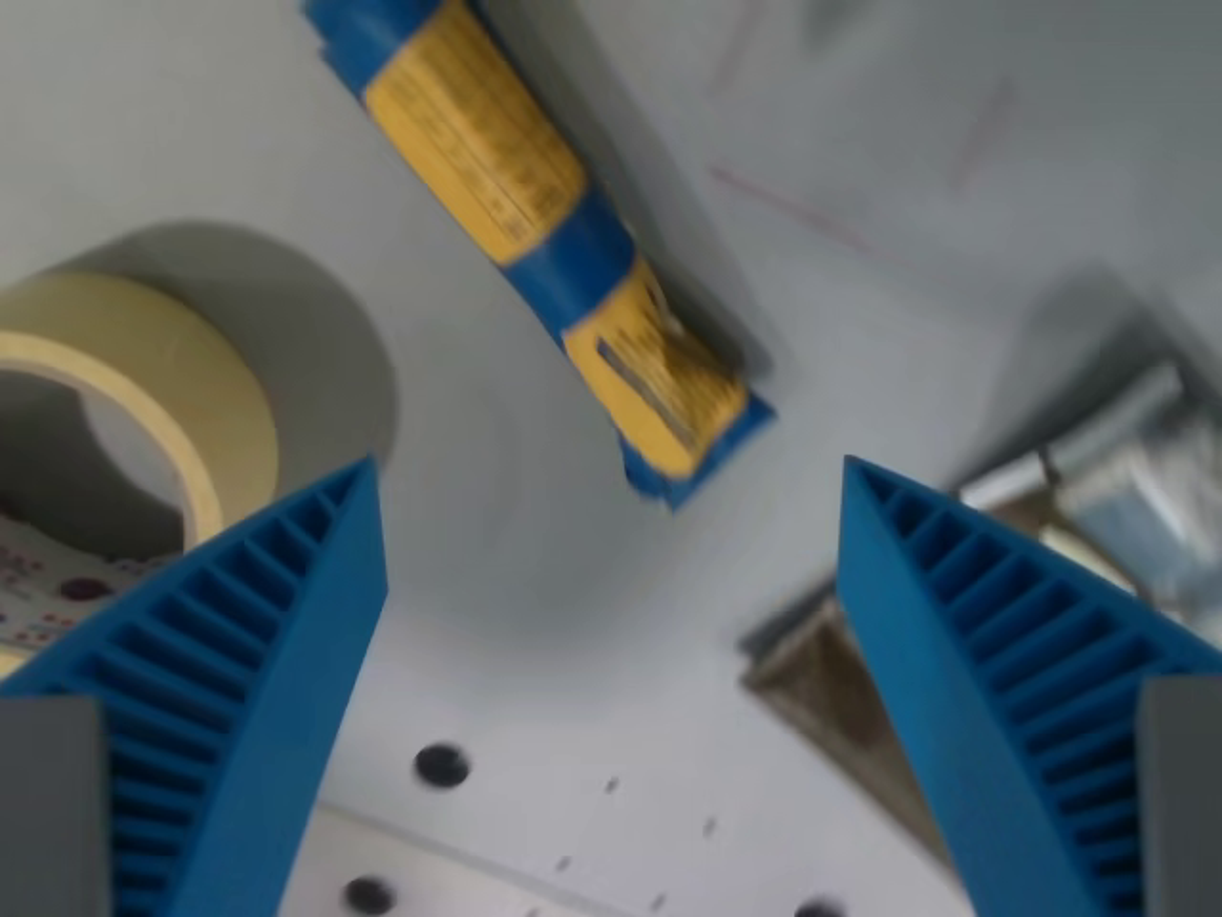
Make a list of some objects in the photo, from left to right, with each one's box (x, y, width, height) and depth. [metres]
masking tape roll: [0, 275, 279, 275]; 0.280 m
blue and yellow packet: [307, 0, 466, 508]; 0.255 m
clear plastic object: [1058, 409, 164, 210]; 0.301 m

